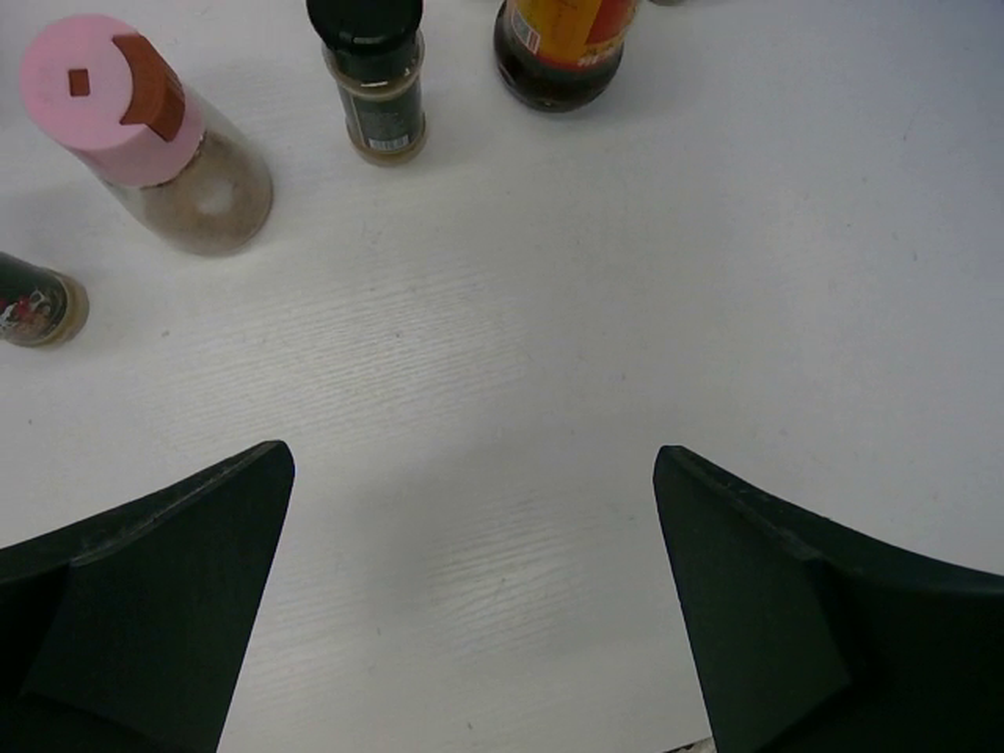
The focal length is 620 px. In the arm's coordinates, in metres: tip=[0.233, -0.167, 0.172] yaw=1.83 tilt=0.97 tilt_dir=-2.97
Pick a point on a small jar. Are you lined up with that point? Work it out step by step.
Small jar: at (99, 90)
Spot straight below the gripper: (444, 445)
Error right in the image ≈ -0.118 m
Error up in the image ≈ 0.116 m
Image right, in the arm's axes = (cos(yaw), sin(yaw)) = (cos(1.83), sin(1.83)) = (-0.256, 0.967)
Image up, in the arm's axes = (-sin(yaw), cos(yaw)) = (-0.967, -0.256)
Move = error right * image right + error up * image up = -0.118 * (-0.256, 0.967) + 0.116 * (-0.967, -0.256) = (-0.082, -0.144) m
Goal = tip + move = (0.233, -0.167) + (-0.082, -0.144) = (0.151, -0.311) m
Distance to move = sqrt((-0.082)^2 + (-0.144)^2) = 0.166 m
Lined up (within 0.02 m)? 0.166 >= 0.02, so no
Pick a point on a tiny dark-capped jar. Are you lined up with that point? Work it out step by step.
Tiny dark-capped jar: at (374, 47)
Spot straight below the gripper: (444, 445)
Error right in the image ≈ -0.030 m
Error up in the image ≈ 0.139 m
Image right, in the arm's axes = (cos(yaw), sin(yaw)) = (cos(1.83), sin(1.83)) = (-0.256, 0.967)
Image up, in the arm's axes = (-sin(yaw), cos(yaw)) = (-0.967, -0.256)
Move = error right * image right + error up * image up = -0.030 * (-0.256, 0.967) + 0.139 * (-0.967, -0.256) = (-0.127, -0.065) m
Goal = tip + move = (0.233, -0.167) + (-0.127, -0.065) = (0.106, -0.232) m
Distance to move = sqrt((-0.127)^2 + (-0.065)^2) = 0.143 m
Lined up (within 0.02 m)? 0.143 >= 0.02, so no
